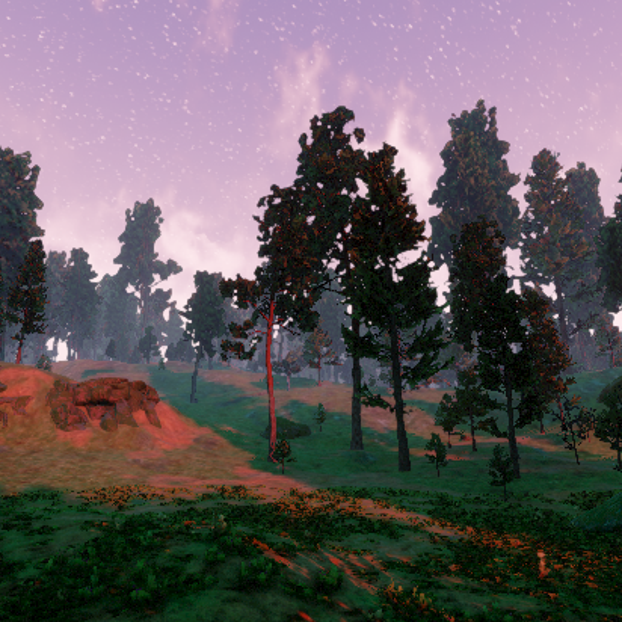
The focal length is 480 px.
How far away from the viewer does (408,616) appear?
36.2ft

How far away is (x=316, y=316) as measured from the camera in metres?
51.0

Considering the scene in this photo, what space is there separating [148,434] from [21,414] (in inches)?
527

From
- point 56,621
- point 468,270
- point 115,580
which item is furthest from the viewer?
point 468,270

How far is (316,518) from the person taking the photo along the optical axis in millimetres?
24176

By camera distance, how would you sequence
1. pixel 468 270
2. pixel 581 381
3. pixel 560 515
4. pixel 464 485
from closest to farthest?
pixel 560 515, pixel 464 485, pixel 468 270, pixel 581 381

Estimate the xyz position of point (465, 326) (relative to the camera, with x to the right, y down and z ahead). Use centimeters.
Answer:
(1552, 172, 5062)

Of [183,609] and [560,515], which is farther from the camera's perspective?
[560,515]

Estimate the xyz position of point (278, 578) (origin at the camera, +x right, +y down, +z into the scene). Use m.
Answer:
(-0.76, 6.04, 10.66)

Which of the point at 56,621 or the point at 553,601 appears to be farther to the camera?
the point at 553,601

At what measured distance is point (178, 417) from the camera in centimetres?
5793

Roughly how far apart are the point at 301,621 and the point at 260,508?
1936 cm

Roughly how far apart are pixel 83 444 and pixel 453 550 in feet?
127

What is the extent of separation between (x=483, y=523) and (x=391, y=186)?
33.4 m

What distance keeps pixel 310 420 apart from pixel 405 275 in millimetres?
32590

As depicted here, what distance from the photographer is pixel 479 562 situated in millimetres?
16696

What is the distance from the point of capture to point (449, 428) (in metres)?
57.0

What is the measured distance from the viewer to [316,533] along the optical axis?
2000 centimetres

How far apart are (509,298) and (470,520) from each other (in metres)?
20.9

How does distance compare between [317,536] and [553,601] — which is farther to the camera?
[317,536]

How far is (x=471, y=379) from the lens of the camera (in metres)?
53.6

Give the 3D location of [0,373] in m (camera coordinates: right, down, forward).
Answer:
(-35.48, 7.20, 52.16)

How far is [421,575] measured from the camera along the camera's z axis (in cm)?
1481
